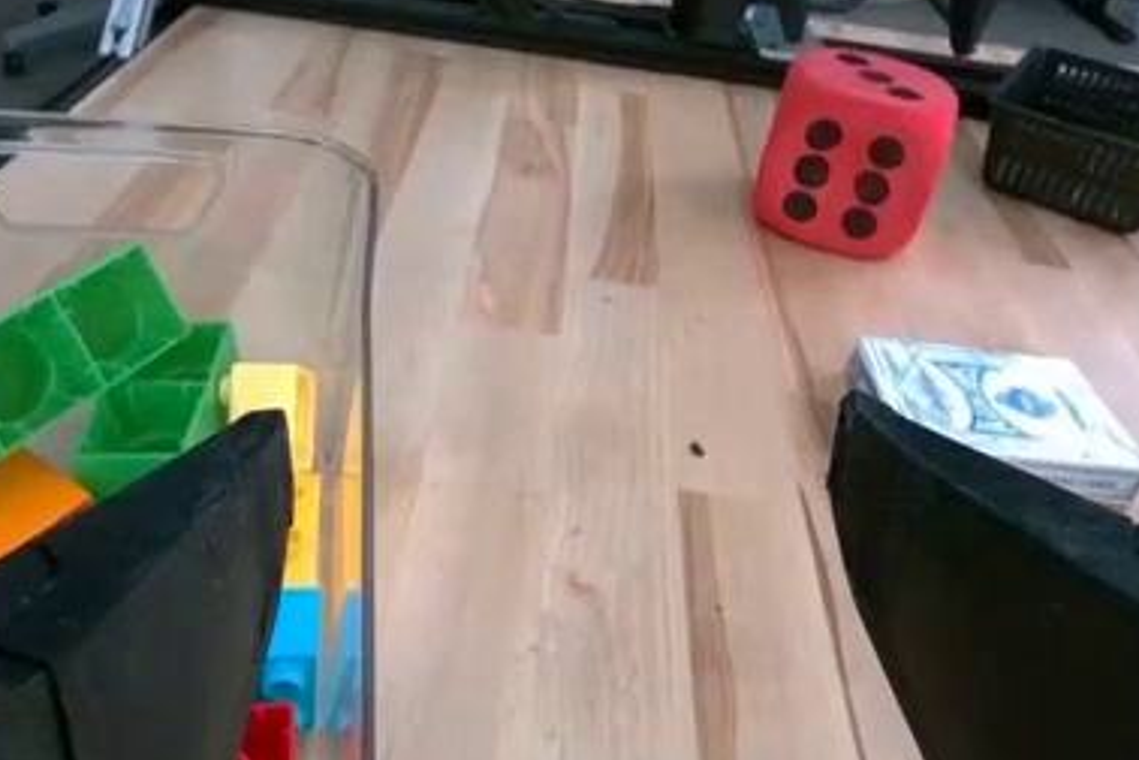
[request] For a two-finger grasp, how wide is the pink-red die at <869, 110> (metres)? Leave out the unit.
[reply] 0.078
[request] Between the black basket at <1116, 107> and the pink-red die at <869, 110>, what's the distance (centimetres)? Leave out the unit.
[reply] 30.0
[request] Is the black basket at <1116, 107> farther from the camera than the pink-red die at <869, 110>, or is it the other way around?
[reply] black basket
